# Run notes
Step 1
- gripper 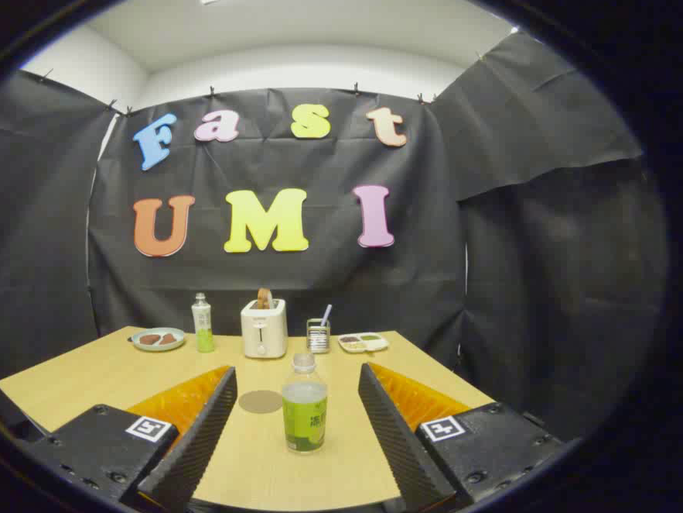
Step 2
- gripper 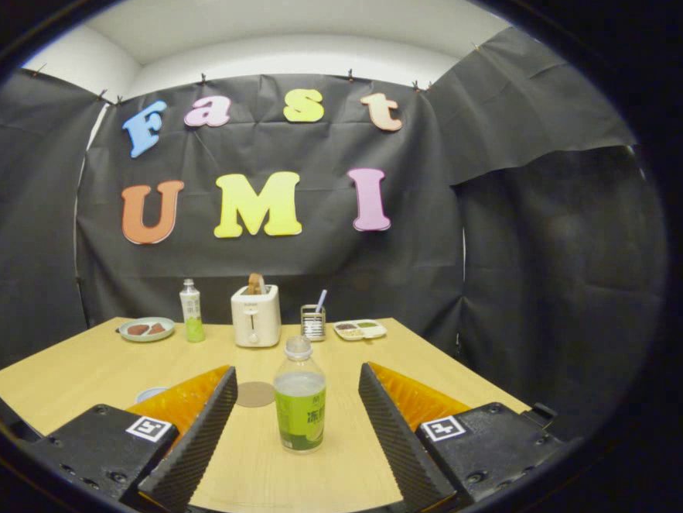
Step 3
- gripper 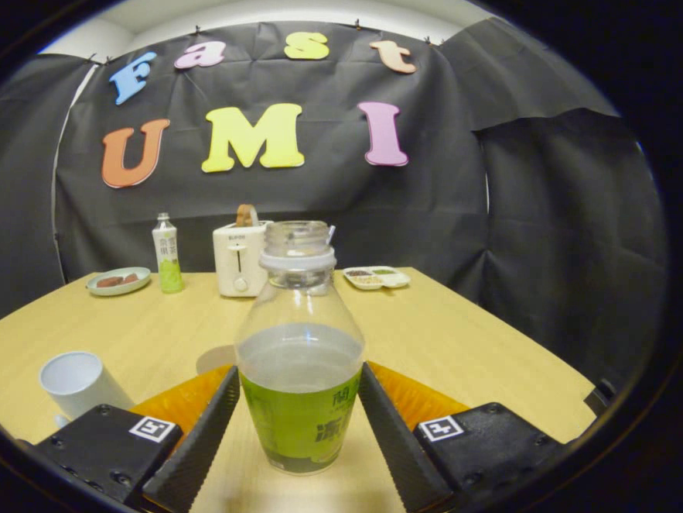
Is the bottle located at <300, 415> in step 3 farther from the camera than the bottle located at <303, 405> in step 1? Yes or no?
no

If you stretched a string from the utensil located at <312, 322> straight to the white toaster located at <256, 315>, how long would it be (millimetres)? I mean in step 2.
around 174 millimeters

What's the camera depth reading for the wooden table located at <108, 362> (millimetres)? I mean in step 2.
around 339 millimeters

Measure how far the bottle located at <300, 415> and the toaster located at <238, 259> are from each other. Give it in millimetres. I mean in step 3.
around 419 millimeters

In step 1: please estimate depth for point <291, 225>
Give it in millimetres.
around 974 millimeters

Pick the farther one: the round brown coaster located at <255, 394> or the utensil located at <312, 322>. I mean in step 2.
the utensil

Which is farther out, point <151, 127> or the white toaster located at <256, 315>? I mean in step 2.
point <151, 127>

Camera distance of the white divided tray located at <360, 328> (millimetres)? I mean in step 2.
around 726 millimeters

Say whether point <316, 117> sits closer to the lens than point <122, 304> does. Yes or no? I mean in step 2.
no

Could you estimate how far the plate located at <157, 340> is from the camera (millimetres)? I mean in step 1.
around 612 millimeters

